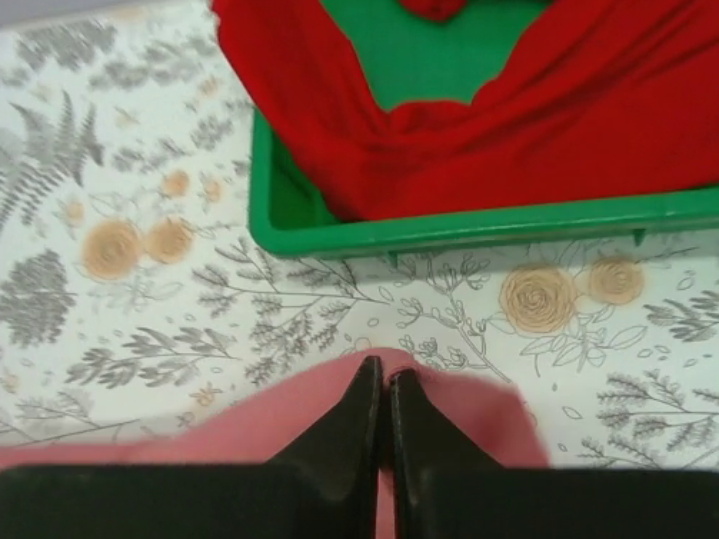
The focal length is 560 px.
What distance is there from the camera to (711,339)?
0.868 ft

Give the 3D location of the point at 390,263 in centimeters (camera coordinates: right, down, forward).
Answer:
(1.8, -0.3, 31.2)

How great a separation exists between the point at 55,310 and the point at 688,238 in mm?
372

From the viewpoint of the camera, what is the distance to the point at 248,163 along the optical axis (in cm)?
35.7

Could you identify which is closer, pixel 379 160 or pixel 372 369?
pixel 372 369

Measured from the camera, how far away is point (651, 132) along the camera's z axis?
0.907 ft

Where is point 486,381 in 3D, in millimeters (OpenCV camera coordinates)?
(66, 58, 285)

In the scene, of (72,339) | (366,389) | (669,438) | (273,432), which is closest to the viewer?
(366,389)

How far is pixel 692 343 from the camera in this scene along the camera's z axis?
0.874 feet

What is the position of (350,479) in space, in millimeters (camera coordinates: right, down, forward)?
(-1, 27, 70)

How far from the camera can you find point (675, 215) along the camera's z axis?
22.7 centimetres

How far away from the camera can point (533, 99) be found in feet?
0.928

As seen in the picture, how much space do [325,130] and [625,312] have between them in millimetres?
175

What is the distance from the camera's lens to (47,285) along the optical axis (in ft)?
1.204

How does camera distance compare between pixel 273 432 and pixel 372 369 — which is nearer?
pixel 372 369

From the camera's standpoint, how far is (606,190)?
0.274 m

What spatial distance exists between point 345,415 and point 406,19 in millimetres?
310

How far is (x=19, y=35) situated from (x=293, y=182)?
286 millimetres

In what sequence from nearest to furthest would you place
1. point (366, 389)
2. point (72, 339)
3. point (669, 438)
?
point (366, 389) < point (669, 438) < point (72, 339)

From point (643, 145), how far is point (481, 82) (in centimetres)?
10.0

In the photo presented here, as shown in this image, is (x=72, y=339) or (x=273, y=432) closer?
(x=273, y=432)

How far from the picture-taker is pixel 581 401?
0.271m

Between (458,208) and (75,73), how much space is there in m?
0.305
